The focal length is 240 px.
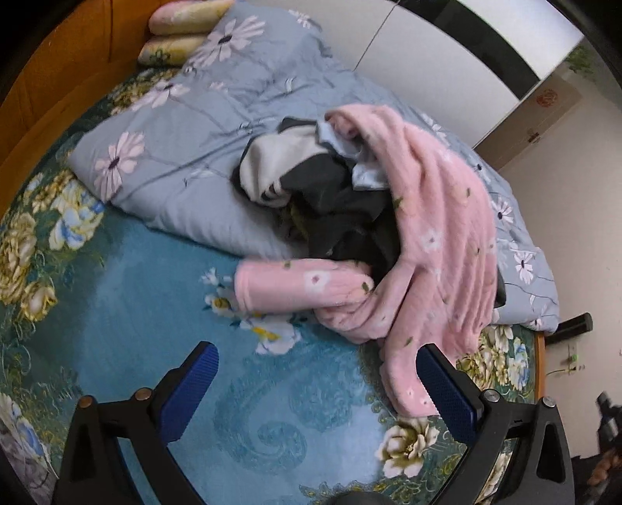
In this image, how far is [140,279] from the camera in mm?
331

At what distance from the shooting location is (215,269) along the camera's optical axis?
0.383 meters

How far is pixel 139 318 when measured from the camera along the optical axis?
31.0cm

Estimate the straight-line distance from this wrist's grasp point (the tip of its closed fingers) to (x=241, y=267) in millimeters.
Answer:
229

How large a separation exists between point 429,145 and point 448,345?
0.371 meters

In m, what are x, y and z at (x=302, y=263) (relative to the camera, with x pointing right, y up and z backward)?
(-0.016, 0.012, -0.343)

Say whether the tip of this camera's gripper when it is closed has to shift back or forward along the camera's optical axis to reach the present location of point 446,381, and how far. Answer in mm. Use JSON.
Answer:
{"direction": "back", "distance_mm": 53}

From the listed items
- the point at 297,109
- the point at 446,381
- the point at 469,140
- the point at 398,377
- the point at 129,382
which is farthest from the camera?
the point at 469,140

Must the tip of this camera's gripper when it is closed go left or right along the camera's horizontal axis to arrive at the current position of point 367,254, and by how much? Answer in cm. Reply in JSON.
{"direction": "right", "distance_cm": 8.0}

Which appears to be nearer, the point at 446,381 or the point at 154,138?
the point at 446,381

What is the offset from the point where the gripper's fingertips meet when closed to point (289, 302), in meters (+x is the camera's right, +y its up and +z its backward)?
(-0.032, -0.008, -0.197)

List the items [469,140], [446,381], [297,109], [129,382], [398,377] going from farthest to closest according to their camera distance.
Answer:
[469,140], [297,109], [398,377], [129,382], [446,381]

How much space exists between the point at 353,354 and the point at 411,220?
0.249 meters

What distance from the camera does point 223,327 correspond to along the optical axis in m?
0.353

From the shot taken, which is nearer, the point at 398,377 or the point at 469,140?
the point at 398,377

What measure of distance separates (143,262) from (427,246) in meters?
0.461

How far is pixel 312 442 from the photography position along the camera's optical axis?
32.7cm

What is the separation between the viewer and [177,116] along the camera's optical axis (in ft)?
1.201

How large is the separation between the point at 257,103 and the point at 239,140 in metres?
0.162

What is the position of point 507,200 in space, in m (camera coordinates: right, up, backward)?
(0.905, 0.333, -0.806)

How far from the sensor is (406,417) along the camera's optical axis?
15.32 inches

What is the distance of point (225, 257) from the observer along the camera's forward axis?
0.396 meters

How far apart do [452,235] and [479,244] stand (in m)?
0.076

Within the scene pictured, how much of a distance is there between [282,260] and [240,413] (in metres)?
0.256

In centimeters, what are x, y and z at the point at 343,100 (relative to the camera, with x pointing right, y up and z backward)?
(9.9, 56.5, -63.7)

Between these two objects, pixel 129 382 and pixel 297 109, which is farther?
pixel 297 109

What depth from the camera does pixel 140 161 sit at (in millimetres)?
326
